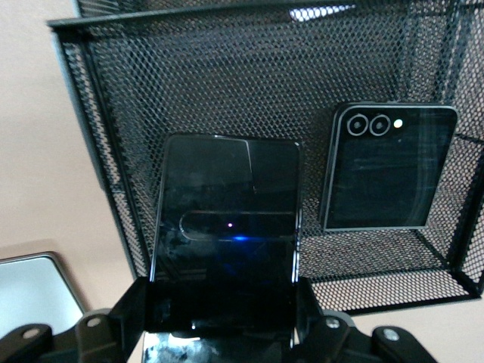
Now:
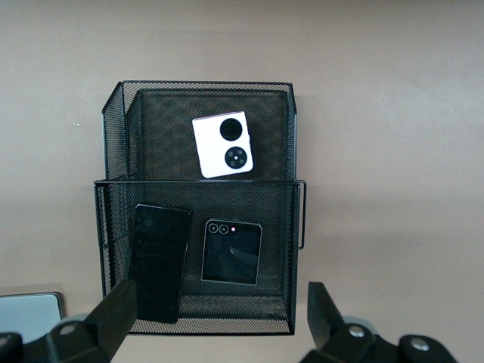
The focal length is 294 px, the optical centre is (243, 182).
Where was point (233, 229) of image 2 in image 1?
[398, 123]
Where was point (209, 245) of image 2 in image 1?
[346, 162]
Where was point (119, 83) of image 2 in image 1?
out of view
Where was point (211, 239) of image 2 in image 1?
[350, 150]
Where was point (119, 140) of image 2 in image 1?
out of view
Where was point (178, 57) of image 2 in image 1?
out of view
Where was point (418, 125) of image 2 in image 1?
out of view
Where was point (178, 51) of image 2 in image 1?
out of view
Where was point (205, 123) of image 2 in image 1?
out of view
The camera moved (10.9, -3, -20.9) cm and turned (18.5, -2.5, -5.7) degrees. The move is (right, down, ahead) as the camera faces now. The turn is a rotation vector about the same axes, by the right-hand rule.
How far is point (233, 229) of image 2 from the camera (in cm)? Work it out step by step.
Same point in image 1: (398, 123)
Lens distortion: small
With the camera's turn undone = (398, 123) rotated by (-18.5, 2.5, 5.7) degrees = (415, 235)
Parallax in x = 415 - 233 = 182 px
Pixels from centre = 415 - 243 = 172 px
Depth = (focal length * move right - pixels from centre * move ahead) / parallax = (294 * 10.9 - 172 * (-20.9)) / 182 = (3204.6 - (-3594.8)) / 182 = 6799.4 / 182 = 37.4 cm
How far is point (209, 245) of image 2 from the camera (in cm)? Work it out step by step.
Same point in image 1: (346, 162)
Lens distortion: small
With the camera's turn undone = (346, 162) rotated by (-18.5, 2.5, 5.7) degrees = (362, 271)
Parallax in x = 362 - 209 = 153 px
Pixels from centre = 362 - 243 = 119 px
Depth = (focal length * move right - pixels from centre * move ahead) / parallax = (294 * 10.9 - 119 * (-20.9)) / 153 = (3204.6 - (-2487.1)) / 153 = 5691.7 / 153 = 37.2 cm
